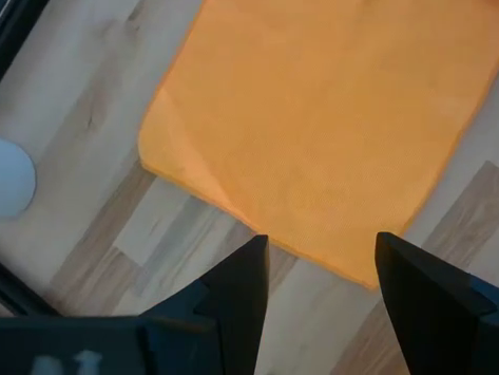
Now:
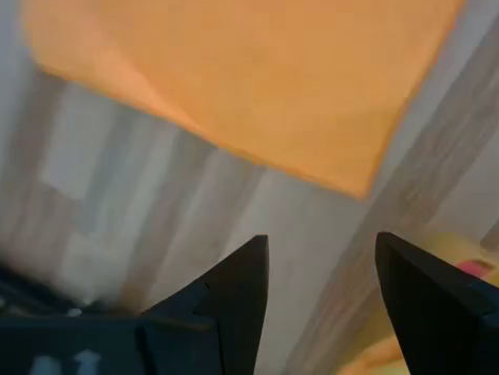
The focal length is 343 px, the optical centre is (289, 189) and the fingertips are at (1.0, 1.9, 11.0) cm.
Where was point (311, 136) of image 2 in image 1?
[336, 238]
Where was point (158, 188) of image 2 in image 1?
[206, 266]
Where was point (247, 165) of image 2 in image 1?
[282, 255]
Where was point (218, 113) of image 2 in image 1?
[267, 213]
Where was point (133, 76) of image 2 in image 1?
[208, 179]
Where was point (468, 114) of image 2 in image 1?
[457, 239]
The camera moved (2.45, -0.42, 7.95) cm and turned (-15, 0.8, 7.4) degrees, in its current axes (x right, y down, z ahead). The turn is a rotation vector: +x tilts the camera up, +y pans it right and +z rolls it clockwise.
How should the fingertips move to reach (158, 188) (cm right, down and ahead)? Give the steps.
Same point in image 1: (206, 266)
Lens distortion: small
Corrected for the turn = (206, 266) rotated by (15, -0.8, -7.4) degrees = (208, 185)
Shift in x = 208 - 158 = 50 px
Pixels from centre = 208 - 289 = -81 px
Depth = (focal length * move right - pixels from centre * move ahead) / shift = (343 * 2.45 - (-81) * 7.95) / 50 = (840.35 - (-643.95)) / 50 = 1484.3 / 50 = 29.7 cm
Right of the camera = (x - centre x) * depth / focal length = (158 - 289) * 29.7 / 343 = -11.3 cm
Down from the camera = (y - centre y) * depth / focal length = (188 - 189) * 29.7 / 343 = -0.1 cm
Offset = (right, down, depth) - fingertips = (-11.3, -0.1, 29.7) - (1.0, 1.9, 11.0) = (-12.3, -2.0, 18.7) cm
Would closing now pinch that exact spot? no
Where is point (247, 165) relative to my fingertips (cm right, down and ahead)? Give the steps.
Same point in image 1: (282, 255)
Lens distortion: small
Corrected for the turn = (282, 255) rotated by (15, -0.8, -7.4) degrees = (280, 165)
Shift in x = 280 - 247 = 33 px
Pixels from centre = 280 - 289 = -9 px
Depth = (focal length * move right - pixels from centre * move ahead) / shift = (343 * 2.45 - (-9) * 7.95) / 33 = (840.35 - (-71.55)) / 33 = 911.9 / 33 = 27.6 cm
Right of the camera = (x - centre x) * depth / focal length = (247 - 289) * 27.6 / 343 = -3.4 cm
Down from the camera = (y - centre y) * depth / focal length = (165 - 189) * 27.6 / 343 = -1.9 cm
Offset = (right, down, depth) - fingertips = (-3.4, -1.9, 27.6) - (1.0, 1.9, 11.0) = (-4.4, -3.8, 16.6) cm
Would closing now pinch that exact spot? no
